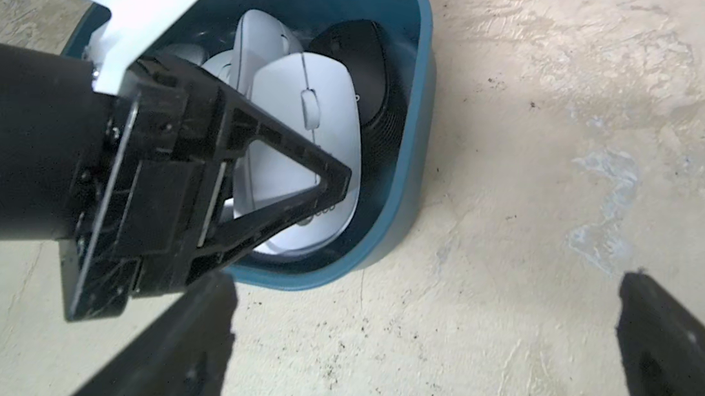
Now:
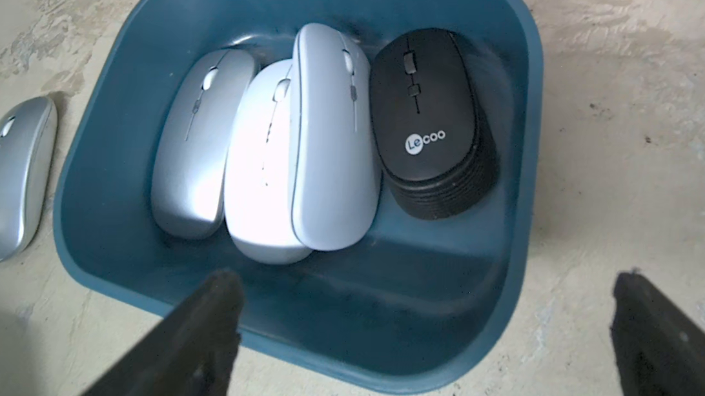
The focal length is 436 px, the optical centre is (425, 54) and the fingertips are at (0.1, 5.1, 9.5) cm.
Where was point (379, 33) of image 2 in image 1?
[316, 27]
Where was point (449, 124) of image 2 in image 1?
[364, 91]
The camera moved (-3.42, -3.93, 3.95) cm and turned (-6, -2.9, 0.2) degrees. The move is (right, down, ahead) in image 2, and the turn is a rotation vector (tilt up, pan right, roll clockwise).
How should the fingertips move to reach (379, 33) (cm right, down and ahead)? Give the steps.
Same point in image 1: (316, 27)
Lens distortion: small
Corrected for the turn = (316, 27) rotated by (6, 2.9, -0.2) degrees = (338, -18)
Disparity in y = -18 − 33 = -51 px
Pixels from centre = -18 − 54 = -72 px
Depth = (focal length × move down − pixels from centre × move ahead) ÷ disparity = (436 × (-3.93) − (-72) × 3.95) ÷ (-51) = (-1713.48 − (-284.4)) ÷ (-51) = -1429.08 ÷ (-51) = 28.0 cm
Right of the camera ≈ -2.9 cm
Down from the camera ≈ -1.2 cm
From the fingertips = (right, down, depth) − fingertips = (-2.9, -1.2, 28.0) − (0.1, 5.1, 9.5) = (-3.0, -6.3, 18.5) cm
Would the fingertips close on that exact spot? no
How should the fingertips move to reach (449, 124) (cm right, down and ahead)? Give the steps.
Same point in image 1: (364, 91)
Lens distortion: small
Corrected for the turn = (364, 91) rotated by (6, 2.9, -0.2) degrees = (387, 45)
Disparity in y = 45 − 124 = -79 px
Pixels from centre = 45 − 54 = -9 px
Depth = (focal length × move down − pixels from centre × move ahead) ÷ disparity = (436 × (-3.93) − (-9) × 3.95) ÷ (-79) = (-1713.48 − (-35.55)) ÷ (-79) = -1677.93 ÷ (-79) = 21.2 cm
Right of the camera ≈ 1.2 cm
Down from the camera ≈ 3.1 cm
From the fingertips = (right, down, depth) − fingertips = (1.2, 3.1, 21.2) − (0.1, 5.1, 9.5) = (1.1, -2.0, 11.7) cm
Would the fingertips close on that exact spot? no
